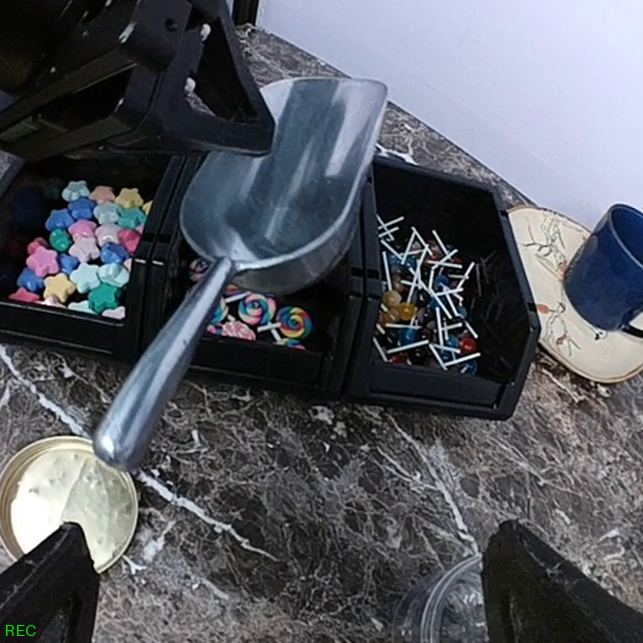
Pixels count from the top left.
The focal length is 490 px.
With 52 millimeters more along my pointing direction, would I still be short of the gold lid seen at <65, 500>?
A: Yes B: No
A
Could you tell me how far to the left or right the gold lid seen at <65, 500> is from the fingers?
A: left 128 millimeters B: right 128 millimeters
A
